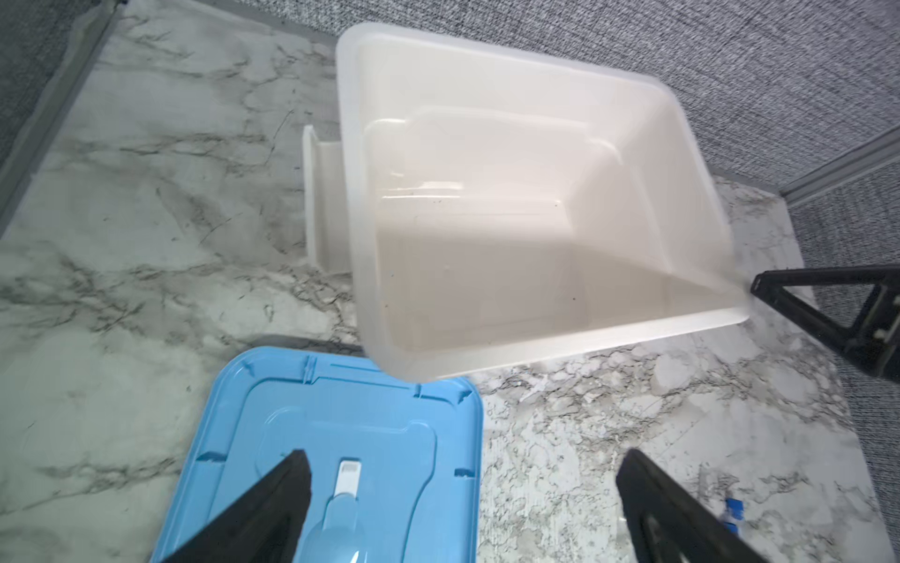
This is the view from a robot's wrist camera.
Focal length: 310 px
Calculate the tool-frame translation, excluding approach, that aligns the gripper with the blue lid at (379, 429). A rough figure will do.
8cm to the left and 16cm down
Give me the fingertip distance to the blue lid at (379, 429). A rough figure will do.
around 24cm
